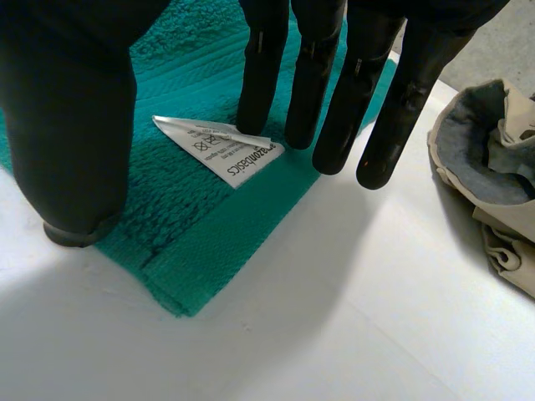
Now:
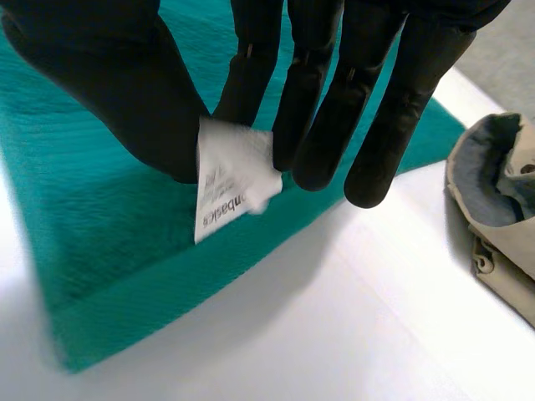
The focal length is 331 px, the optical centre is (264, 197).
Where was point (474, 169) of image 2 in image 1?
[460, 151]
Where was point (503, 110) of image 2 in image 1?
hidden
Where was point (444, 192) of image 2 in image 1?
[433, 179]
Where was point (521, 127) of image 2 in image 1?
[507, 92]
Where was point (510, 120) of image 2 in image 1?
[489, 90]
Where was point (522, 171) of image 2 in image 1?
[523, 137]
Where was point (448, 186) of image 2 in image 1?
[437, 171]
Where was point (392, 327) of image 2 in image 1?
[407, 372]
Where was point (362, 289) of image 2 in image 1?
[353, 320]
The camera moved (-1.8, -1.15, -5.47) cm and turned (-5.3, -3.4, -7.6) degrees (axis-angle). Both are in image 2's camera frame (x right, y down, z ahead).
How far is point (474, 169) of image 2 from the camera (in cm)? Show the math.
In image 1: (460, 151)
Lens distortion: small
With the camera's turn undone = (460, 151) rotated by (5.3, 3.4, 7.6) degrees = (497, 146)
Parallax in x = 497 - 474 = 23 px
Pixels from centre = 497 - 264 = 233 px
Depth = (focal length * move right - pixels from centre * move ahead) / parallax = (331 * (-1.8) - 233 * (-5.47)) / 23 = (-595.8 - (-1274.51)) / 23 = 678.71 / 23 = 29.5 cm
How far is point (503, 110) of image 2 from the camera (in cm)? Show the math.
In image 1: hidden, so can't triangulate
Depth by eye: about 54.0 cm
